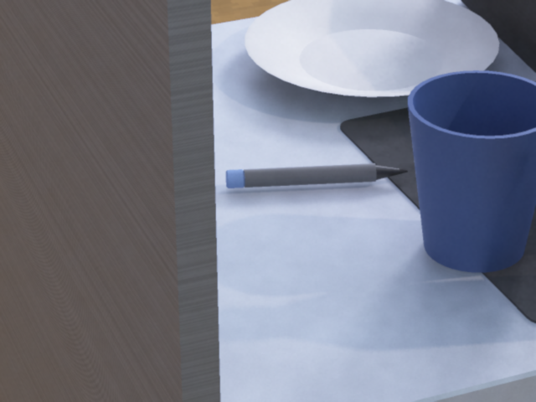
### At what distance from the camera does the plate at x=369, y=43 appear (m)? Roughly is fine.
1.3

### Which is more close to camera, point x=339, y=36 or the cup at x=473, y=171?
cup at x=473, y=171

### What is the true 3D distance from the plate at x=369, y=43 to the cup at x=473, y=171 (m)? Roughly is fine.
0.3

